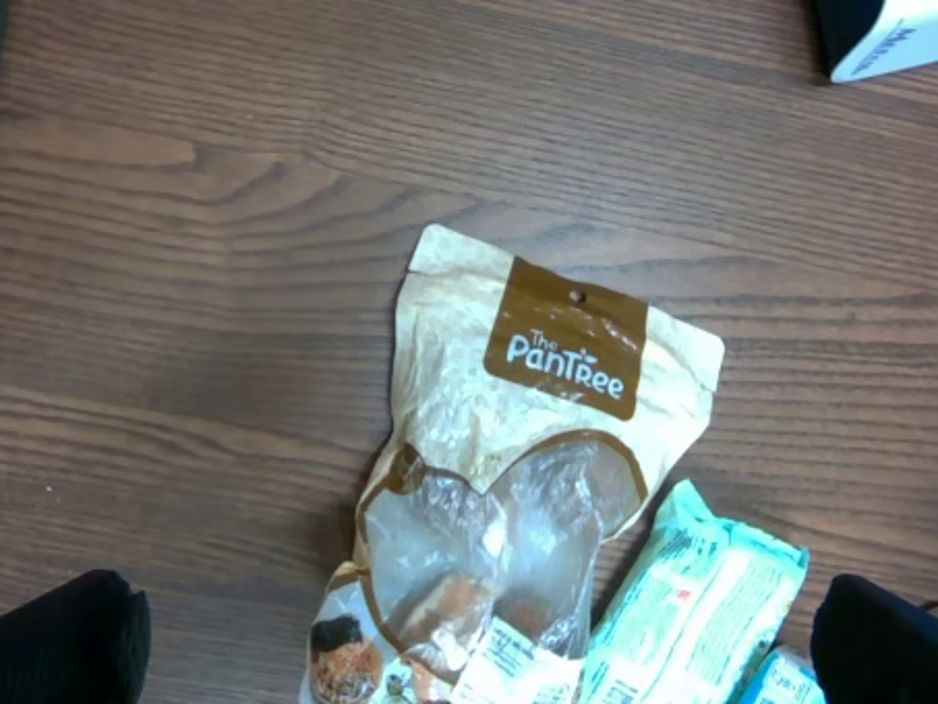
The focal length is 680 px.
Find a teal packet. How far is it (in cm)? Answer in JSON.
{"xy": [698, 607], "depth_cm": 30.2}
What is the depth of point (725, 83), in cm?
32.6
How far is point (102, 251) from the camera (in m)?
0.301
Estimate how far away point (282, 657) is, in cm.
31.0
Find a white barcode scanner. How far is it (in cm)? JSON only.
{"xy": [887, 34], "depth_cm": 28.7}
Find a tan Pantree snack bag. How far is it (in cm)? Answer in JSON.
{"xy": [555, 379], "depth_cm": 28.5}
